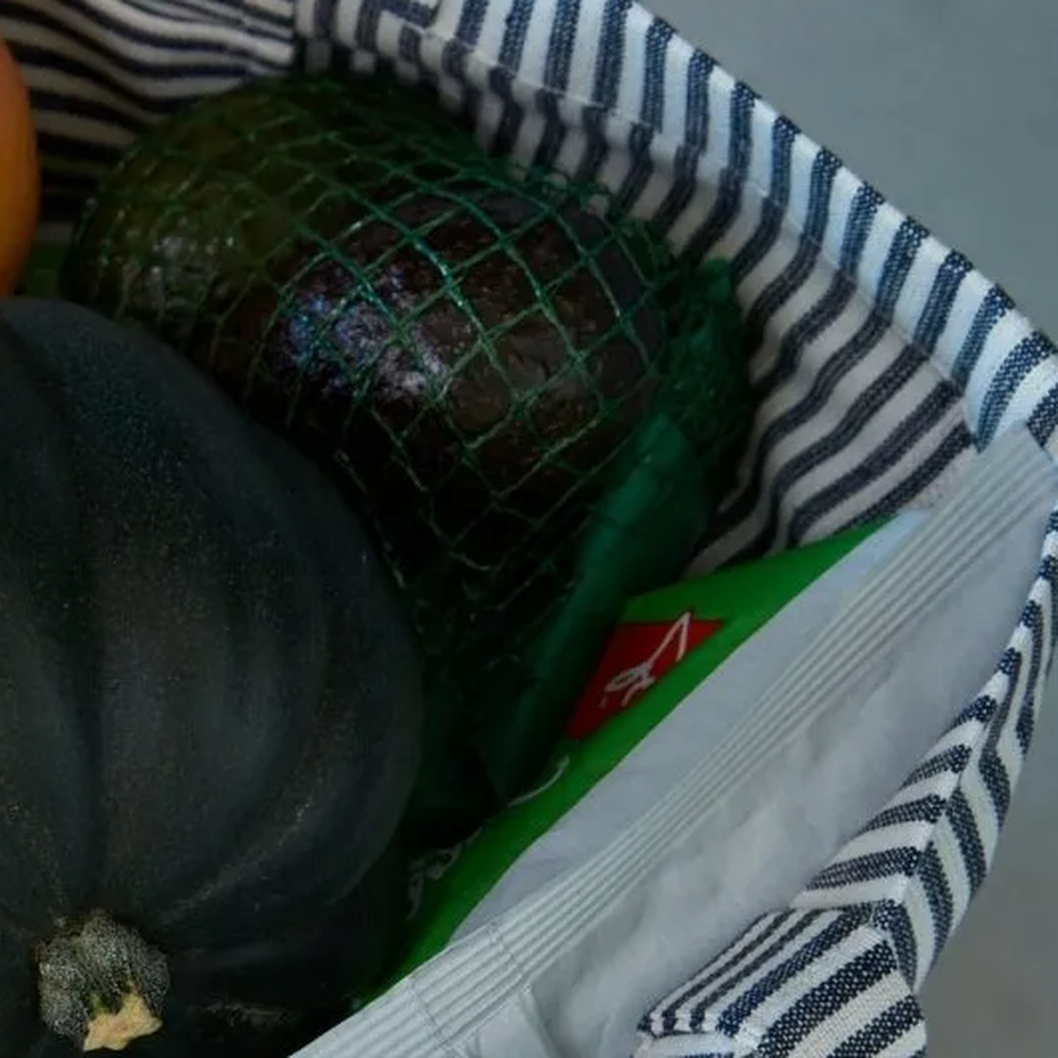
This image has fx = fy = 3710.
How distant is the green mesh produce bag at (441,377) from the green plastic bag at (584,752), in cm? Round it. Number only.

7

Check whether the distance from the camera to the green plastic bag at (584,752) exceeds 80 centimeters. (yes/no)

No.

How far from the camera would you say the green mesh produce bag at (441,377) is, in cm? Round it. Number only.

59

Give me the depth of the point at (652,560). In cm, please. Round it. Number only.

63

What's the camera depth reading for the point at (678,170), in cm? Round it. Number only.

61

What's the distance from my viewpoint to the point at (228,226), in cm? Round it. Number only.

61

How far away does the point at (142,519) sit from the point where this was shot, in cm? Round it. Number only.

54

